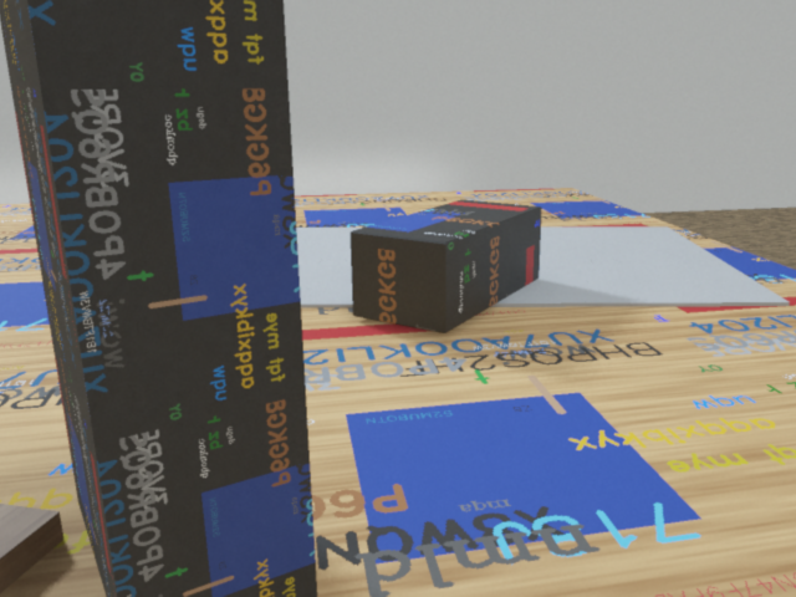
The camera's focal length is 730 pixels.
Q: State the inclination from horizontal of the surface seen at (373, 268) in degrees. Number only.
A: 90
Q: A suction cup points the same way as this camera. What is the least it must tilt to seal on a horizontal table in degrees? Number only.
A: 73
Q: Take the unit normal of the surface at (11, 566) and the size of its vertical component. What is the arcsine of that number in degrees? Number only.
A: 0
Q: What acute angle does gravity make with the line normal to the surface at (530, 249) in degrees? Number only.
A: 90
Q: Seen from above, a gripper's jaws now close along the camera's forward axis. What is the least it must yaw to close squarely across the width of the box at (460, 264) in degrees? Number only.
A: 57
